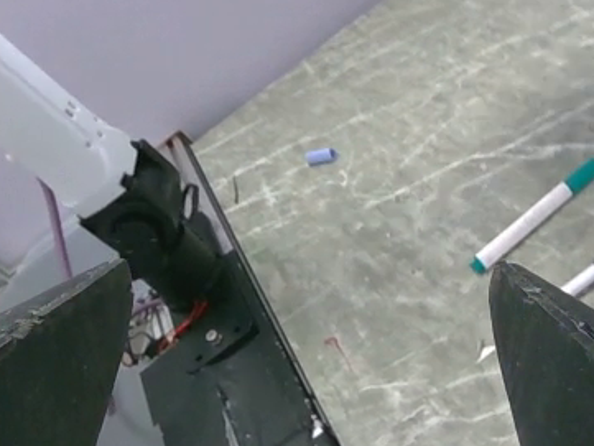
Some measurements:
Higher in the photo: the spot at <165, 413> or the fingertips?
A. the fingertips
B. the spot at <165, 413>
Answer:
A
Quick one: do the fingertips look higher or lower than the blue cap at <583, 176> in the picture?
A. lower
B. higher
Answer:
A
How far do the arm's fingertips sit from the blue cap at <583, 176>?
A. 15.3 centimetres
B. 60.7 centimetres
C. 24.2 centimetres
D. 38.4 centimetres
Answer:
D
